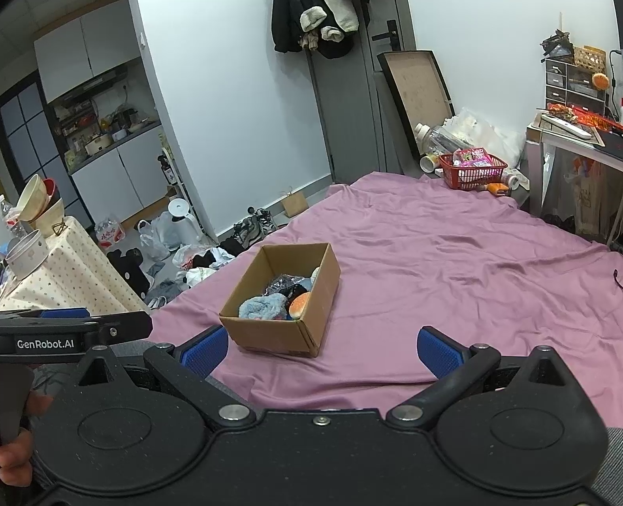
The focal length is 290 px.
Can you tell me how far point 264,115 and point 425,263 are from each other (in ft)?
4.451

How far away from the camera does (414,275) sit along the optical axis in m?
0.538

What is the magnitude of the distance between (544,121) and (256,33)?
145.4cm

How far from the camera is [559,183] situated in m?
0.784

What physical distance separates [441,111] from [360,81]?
21.13 inches

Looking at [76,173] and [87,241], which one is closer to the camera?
[87,241]

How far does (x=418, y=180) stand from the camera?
0.833 m

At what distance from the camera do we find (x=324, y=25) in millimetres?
1055

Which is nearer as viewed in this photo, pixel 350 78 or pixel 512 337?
pixel 512 337

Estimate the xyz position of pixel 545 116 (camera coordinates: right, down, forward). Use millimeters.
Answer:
(616, -368, 533)

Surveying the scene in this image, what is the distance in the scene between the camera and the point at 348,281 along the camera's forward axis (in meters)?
0.581

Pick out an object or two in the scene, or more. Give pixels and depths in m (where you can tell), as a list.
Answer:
- open cardboard box (273, 333): 0.439 m
- light blue fluffy cloth (259, 305): 0.497 m
- purple sheet (451, 272): 0.513 m
- plush burger (300, 304)
- red basket (473, 170): 0.729 m
- dotted tablecloth (68, 272)

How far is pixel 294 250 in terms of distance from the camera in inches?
22.81

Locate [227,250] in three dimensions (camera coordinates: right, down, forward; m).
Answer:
(-0.378, -0.011, 1.296)

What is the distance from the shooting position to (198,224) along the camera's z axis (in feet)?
5.467

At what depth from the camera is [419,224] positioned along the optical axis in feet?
2.175

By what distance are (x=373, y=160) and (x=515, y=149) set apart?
89.3cm
